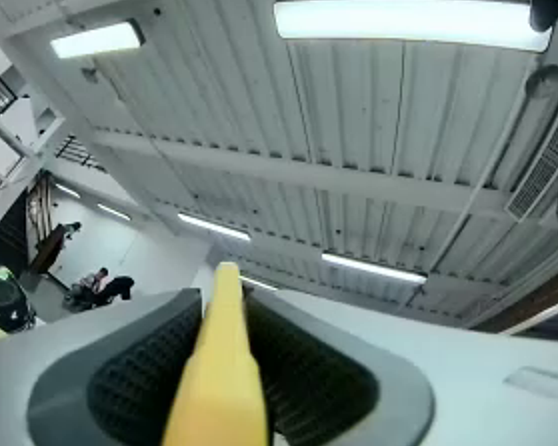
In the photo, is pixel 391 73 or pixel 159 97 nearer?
pixel 391 73

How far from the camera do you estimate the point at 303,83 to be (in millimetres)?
1936

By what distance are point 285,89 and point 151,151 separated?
209.1cm

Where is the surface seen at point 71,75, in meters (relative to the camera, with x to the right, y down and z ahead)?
(-2.448, -1.650, 2.731)

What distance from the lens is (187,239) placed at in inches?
248.71

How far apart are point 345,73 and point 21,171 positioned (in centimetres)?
371.3

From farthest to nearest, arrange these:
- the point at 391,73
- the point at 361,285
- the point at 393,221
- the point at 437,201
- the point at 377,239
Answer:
1. the point at 361,285
2. the point at 377,239
3. the point at 393,221
4. the point at 437,201
5. the point at 391,73

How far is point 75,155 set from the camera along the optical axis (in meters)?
6.410

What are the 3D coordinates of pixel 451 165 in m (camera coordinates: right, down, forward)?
(1.319, -0.380, 2.203)

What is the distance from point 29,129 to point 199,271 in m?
5.554

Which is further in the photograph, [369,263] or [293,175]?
[369,263]

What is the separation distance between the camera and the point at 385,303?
19.443 ft

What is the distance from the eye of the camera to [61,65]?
2.608m

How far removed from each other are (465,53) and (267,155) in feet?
6.266

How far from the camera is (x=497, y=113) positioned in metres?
1.647

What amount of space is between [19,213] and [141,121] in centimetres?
505.9

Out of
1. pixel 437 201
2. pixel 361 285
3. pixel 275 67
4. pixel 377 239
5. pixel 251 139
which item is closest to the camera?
pixel 275 67

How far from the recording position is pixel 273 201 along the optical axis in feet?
12.296

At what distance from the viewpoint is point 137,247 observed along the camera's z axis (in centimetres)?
629.6

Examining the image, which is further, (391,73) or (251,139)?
(251,139)

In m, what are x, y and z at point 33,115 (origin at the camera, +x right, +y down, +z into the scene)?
(-6.434, -2.516, 5.970)

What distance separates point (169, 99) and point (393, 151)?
2073 millimetres

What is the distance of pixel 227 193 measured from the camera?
4.037 metres
